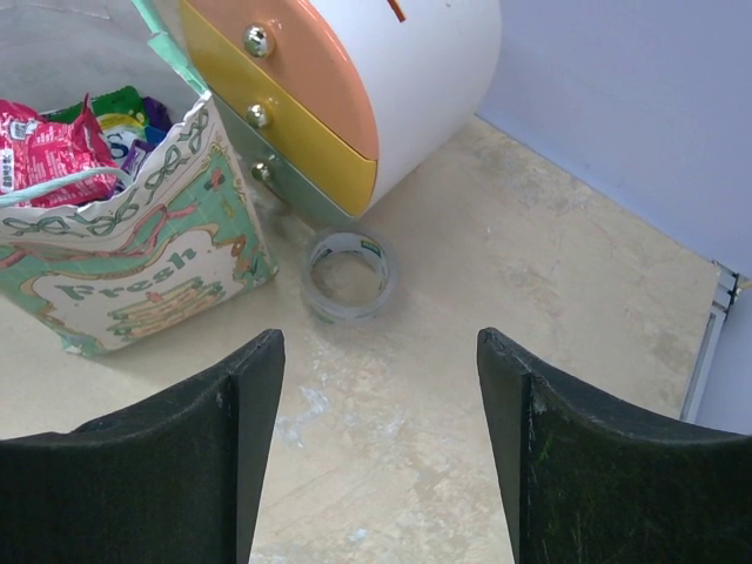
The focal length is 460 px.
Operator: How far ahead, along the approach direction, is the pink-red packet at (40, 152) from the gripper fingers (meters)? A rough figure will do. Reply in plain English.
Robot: To be level with the pink-red packet at (40, 152), the gripper must still advance 0.18 meters.
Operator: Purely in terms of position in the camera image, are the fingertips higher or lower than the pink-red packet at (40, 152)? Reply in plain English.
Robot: The fingertips are lower in the camera image.
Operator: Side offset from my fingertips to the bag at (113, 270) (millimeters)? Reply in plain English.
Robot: Laterally, the bag at (113, 270) lies away from the gripper tips by 156 millimeters to the left.
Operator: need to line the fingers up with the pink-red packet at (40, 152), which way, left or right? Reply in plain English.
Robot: To grasp the pink-red packet at (40, 152), the jaws have to slide left.
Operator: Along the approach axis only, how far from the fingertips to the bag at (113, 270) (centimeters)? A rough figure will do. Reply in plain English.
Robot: Looking down the gripper's axis, the fingertips are behind the bag at (113, 270) by 9 centimeters.
